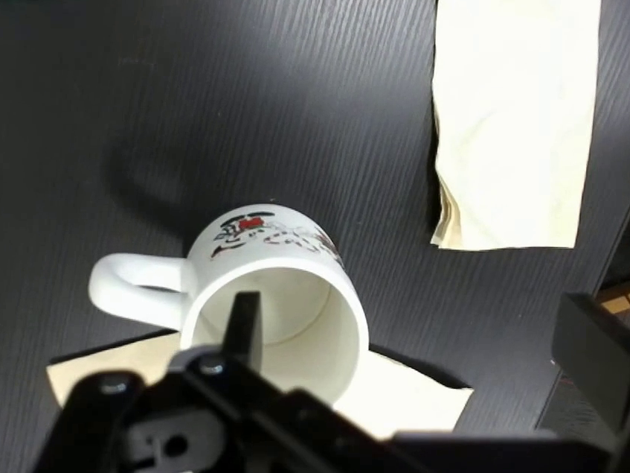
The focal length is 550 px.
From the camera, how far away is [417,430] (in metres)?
0.415

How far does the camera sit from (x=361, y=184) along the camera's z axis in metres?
0.350

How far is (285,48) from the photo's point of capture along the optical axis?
321 millimetres

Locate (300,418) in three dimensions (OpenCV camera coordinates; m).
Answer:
(-0.002, 0.030, 0.090)

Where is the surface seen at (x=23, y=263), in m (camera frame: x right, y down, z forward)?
(-0.177, 0.016, 0.327)

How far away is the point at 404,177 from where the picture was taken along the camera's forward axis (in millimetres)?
354

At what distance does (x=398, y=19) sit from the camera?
0.328m

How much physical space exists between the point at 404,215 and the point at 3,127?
0.804 ft

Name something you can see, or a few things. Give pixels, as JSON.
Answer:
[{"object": "mug", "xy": [349, 308]}]

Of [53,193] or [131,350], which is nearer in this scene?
[53,193]

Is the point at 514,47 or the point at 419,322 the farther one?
the point at 419,322

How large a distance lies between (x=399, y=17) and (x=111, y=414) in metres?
0.294

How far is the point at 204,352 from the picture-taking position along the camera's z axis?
4.58 inches

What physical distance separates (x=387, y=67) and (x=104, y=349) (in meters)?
0.252

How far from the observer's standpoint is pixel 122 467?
0.095 metres

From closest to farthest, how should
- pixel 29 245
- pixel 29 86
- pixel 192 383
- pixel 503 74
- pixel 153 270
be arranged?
1. pixel 192 383
2. pixel 153 270
3. pixel 29 86
4. pixel 29 245
5. pixel 503 74

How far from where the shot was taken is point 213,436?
112 mm

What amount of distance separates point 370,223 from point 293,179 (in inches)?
2.31
